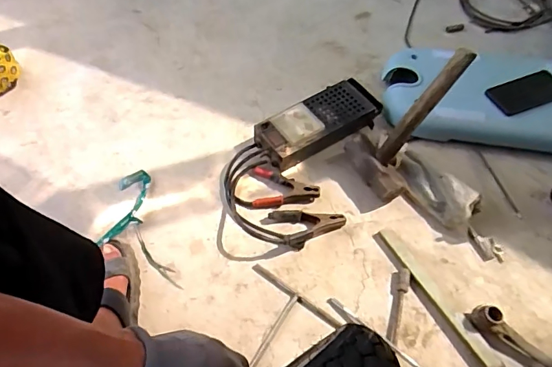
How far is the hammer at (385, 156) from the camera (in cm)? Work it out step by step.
Edges: (349, 160), (476, 54)
Real span across the line of sight ≈ 31.5 cm
Span in pixels = √((476 − 349)² + (160 − 54)²) = 165 px
Focal length ≈ 440 px
Depth = focal length × real span / span in pixels = 440 × 31.5 / 165 = 84.0 cm
